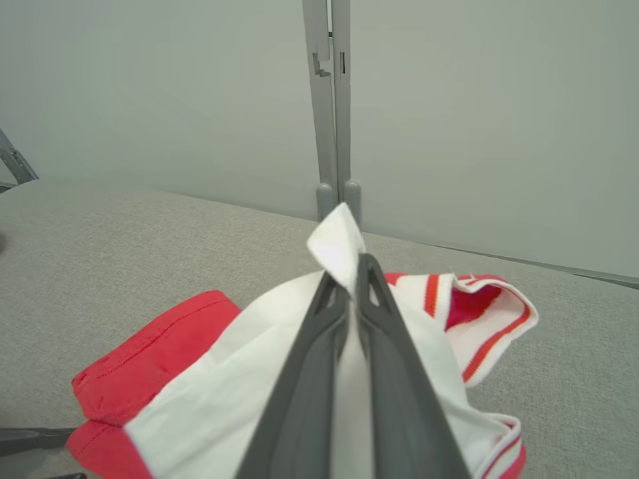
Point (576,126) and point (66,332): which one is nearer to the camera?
point (66,332)

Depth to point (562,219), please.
around 59.7 cm

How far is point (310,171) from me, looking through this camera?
around 70.2 cm

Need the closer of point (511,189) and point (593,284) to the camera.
point (593,284)

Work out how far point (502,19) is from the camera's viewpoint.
around 42.7 cm

